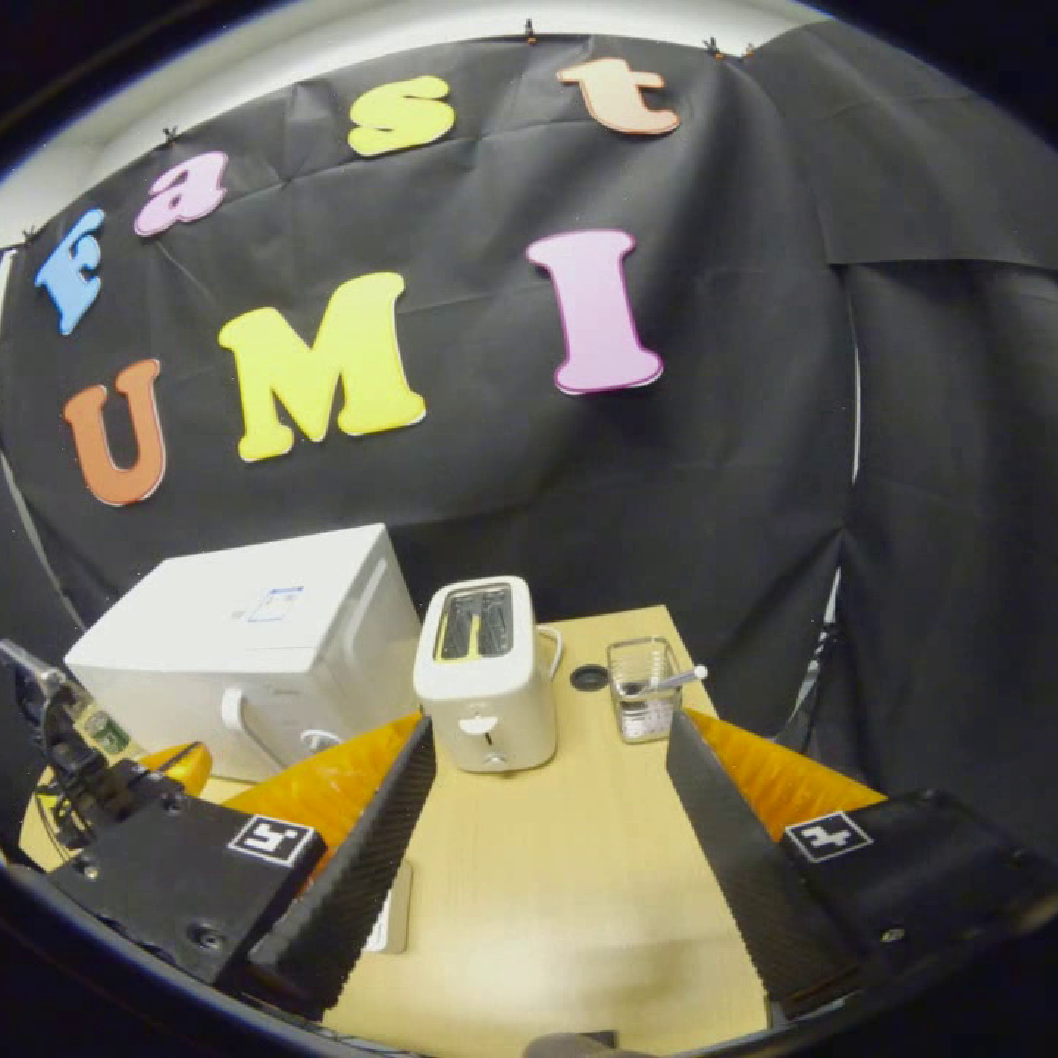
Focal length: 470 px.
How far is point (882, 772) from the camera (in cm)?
72.4
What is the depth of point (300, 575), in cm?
49.9
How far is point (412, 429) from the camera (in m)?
0.729
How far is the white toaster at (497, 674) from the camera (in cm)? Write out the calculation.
Actual size ≈ 13.6 cm
Edge pixels: (413, 674), (547, 674)
Apparent size = 547 - 413 = 134 px
Depth = focal length × actual size / apparent size = 470 × 13.6 / 134 = 47.7 cm
